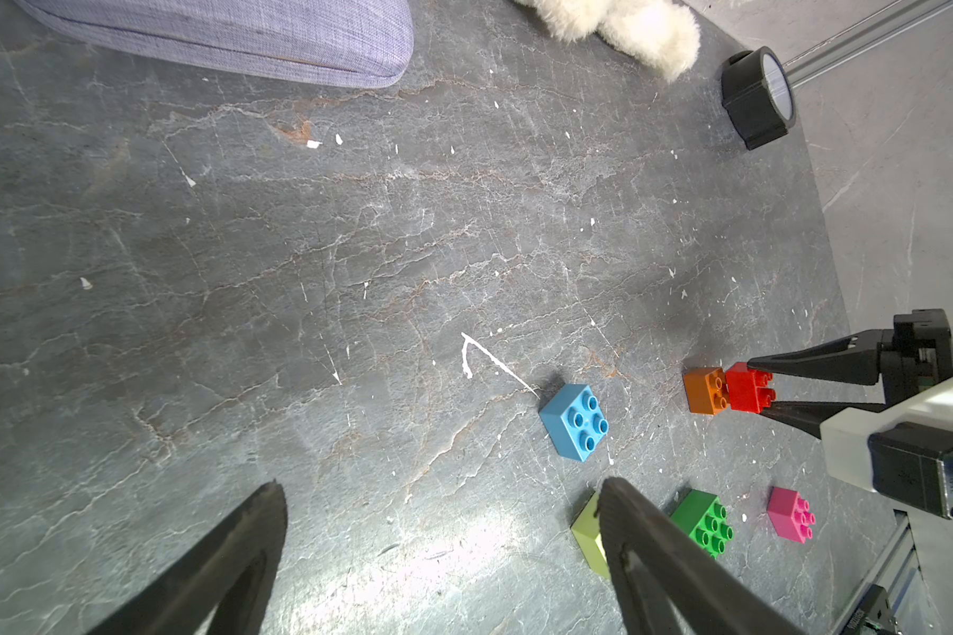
Q1. Fingertips to the pink brick at (x=789, y=512), what's the distance (cm)?
A1. 44.1 cm.

